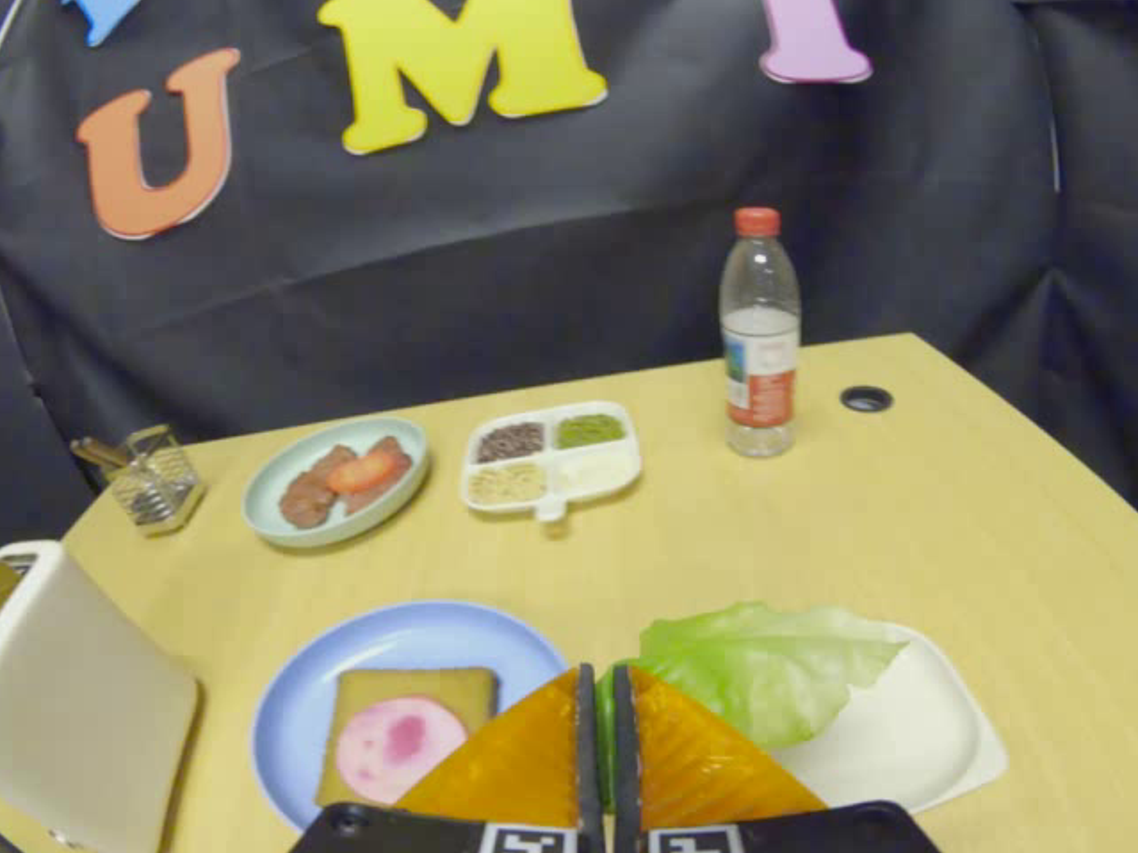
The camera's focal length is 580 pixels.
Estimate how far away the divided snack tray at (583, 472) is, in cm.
52.6
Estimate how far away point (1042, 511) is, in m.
0.37
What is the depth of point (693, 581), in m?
0.38
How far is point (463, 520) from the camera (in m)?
0.47
